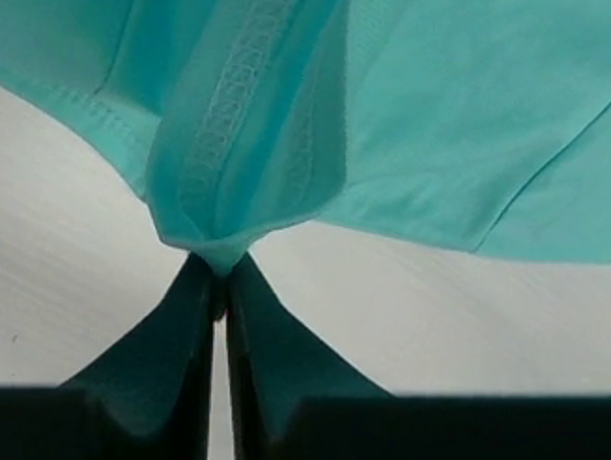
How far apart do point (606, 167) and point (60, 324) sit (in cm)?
22.4

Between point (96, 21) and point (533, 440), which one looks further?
point (96, 21)

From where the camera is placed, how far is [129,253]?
0.878ft

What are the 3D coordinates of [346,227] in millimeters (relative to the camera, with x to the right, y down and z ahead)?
(15, -2, 288)

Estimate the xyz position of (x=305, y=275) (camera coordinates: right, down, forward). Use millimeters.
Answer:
(0, 18, 301)

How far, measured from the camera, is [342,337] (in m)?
0.332

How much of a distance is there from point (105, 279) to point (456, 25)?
155 millimetres

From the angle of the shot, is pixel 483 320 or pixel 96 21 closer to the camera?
pixel 96 21

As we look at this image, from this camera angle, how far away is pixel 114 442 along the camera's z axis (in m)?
0.041

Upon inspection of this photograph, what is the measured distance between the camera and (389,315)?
33.1cm

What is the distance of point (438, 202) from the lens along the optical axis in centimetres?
28.9

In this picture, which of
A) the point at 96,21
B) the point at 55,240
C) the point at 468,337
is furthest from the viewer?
the point at 468,337

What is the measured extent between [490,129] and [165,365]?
0.696 feet

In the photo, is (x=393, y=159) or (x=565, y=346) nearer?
(x=393, y=159)

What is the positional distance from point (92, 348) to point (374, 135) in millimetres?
140

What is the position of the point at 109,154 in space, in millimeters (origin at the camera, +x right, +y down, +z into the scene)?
(-65, -25, 237)

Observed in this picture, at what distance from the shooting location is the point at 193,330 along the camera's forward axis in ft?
0.326

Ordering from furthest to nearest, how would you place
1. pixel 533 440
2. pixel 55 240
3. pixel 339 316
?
pixel 339 316, pixel 55 240, pixel 533 440

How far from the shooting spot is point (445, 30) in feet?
0.805

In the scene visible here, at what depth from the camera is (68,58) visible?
207 mm

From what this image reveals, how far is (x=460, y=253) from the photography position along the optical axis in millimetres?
319

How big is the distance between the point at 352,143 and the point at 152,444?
8.66 inches
